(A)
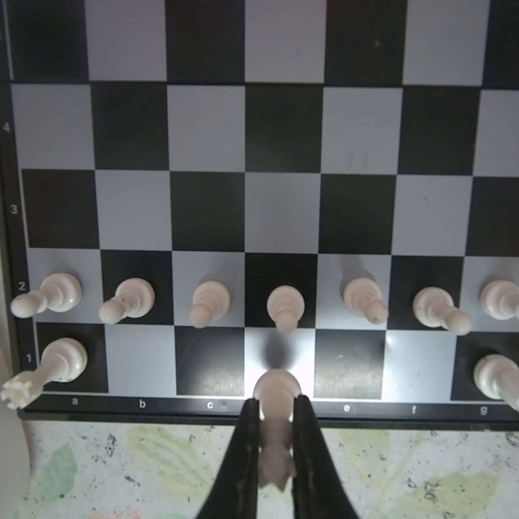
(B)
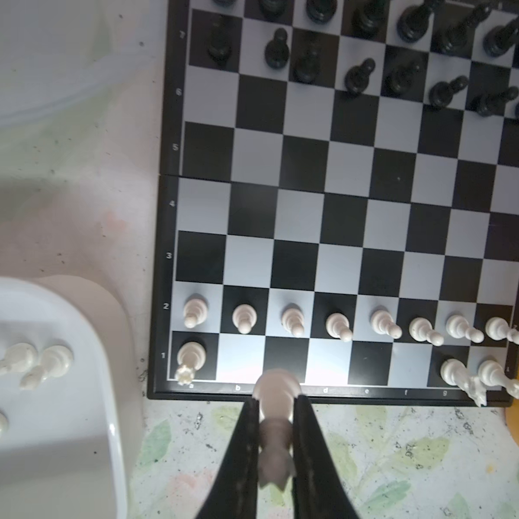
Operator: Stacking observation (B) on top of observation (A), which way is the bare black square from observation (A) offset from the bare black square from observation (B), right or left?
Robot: left
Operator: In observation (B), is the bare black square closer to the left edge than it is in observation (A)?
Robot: no
